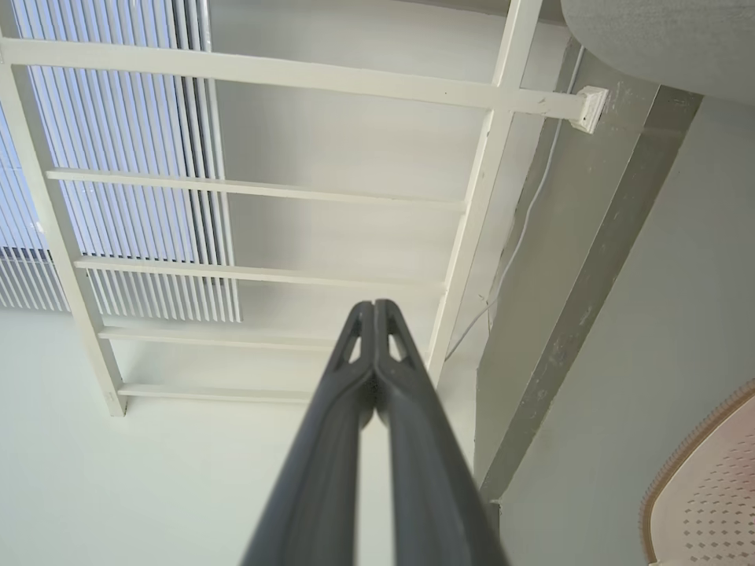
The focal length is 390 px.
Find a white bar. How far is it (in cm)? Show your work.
Location: (262, 189)
Edges: (46, 172), (466, 205)
Size in pixels = √((466 - 46)² + (205 - 172)²) = 421 px
Real size ≈ 82.7 cm
Distance = focal length · real size / size in pixels = 390 · 82.7 / 421 = 76.6 cm
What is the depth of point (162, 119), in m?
0.812
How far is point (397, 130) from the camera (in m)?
0.925
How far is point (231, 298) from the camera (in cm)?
105.2
